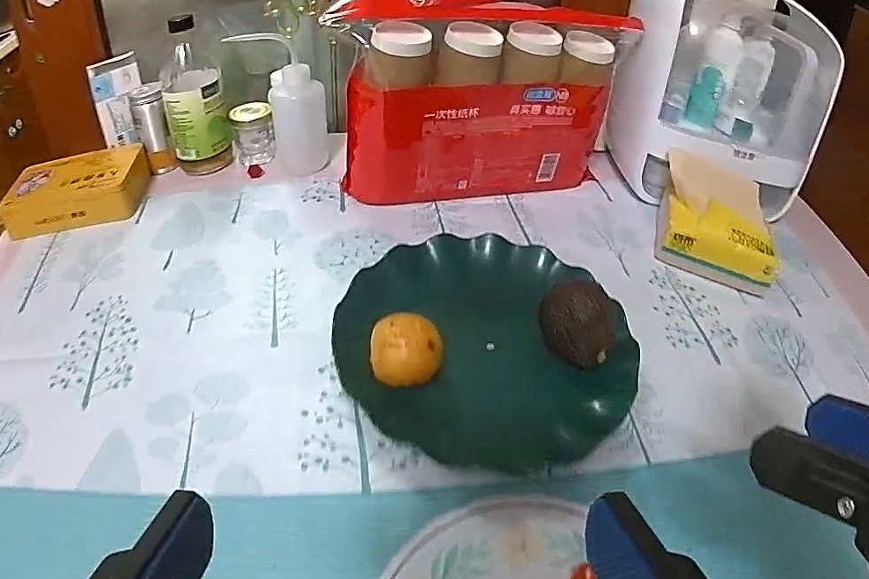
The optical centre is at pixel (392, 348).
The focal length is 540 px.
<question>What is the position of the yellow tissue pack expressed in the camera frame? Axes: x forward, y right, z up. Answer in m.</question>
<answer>(0.472, 0.326, 0.123)</answer>
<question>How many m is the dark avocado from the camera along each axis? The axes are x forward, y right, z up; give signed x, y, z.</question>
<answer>(0.389, 0.138, 0.025)</answer>
